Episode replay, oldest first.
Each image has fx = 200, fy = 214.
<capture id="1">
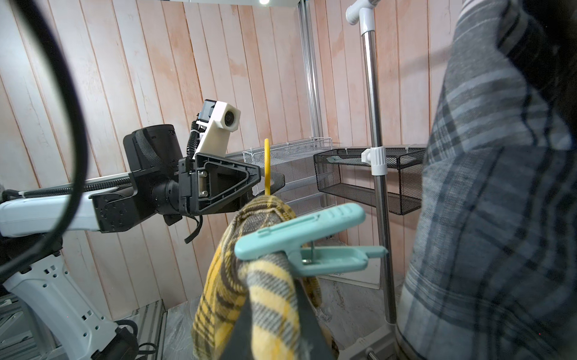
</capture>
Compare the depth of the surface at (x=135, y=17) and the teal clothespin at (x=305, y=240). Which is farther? Probably the surface at (x=135, y=17).
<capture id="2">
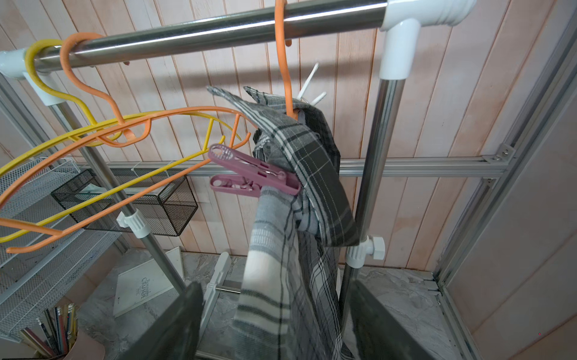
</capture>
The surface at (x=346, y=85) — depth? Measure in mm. 418 mm from the camera.
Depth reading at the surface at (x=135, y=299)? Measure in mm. It's 675 mm away.
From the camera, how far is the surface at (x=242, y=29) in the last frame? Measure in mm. I'd say 172 mm.
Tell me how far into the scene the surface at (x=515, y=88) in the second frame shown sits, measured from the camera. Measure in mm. Approximately 350 mm.
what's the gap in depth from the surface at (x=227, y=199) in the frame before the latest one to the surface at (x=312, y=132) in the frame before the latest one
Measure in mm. Around 682 mm deeper.
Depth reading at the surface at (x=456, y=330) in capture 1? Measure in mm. I'd estimate 105 mm.
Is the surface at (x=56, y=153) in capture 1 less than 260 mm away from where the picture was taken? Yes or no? no
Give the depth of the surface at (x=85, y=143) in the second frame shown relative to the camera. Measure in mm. 244 mm or so.
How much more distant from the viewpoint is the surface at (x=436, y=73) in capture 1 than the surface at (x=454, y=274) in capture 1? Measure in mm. It's 391 mm deeper.
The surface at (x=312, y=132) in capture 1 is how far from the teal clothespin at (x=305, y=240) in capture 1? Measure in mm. 862 mm or so.
